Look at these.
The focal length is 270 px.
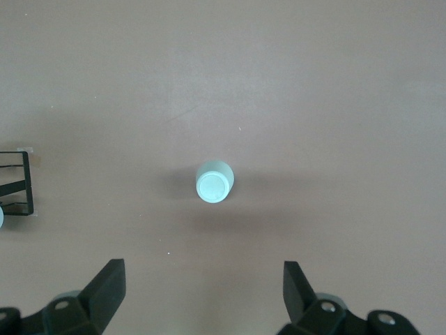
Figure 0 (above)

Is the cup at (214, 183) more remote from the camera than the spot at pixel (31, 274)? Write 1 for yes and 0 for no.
0
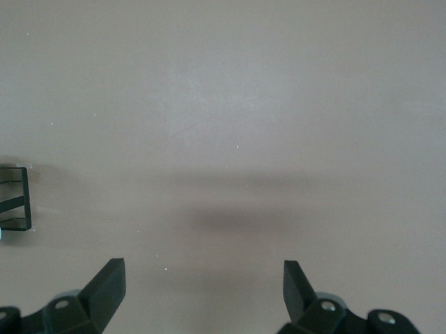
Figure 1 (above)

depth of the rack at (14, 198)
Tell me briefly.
It's roughly 51.7 centimetres from the lens.
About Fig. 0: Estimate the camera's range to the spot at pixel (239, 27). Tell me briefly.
Roughly 49.8 centimetres.
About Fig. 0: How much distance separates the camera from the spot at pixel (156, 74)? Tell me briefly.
About 51.3 centimetres.
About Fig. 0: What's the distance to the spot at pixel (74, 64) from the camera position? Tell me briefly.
Looks like 51.2 centimetres.
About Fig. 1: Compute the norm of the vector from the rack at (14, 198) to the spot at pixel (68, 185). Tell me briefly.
Just about 9.4 centimetres.
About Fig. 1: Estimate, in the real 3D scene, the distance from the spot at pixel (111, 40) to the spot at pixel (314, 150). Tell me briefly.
Close to 44.4 centimetres.
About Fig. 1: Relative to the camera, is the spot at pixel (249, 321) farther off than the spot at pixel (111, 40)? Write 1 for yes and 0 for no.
1
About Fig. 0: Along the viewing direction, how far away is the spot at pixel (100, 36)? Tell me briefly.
Estimated at 50.4 centimetres.
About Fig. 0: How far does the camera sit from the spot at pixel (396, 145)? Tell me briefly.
Somewhere near 52.8 centimetres.
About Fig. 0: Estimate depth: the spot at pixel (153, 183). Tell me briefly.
Its depth is about 54.7 centimetres.
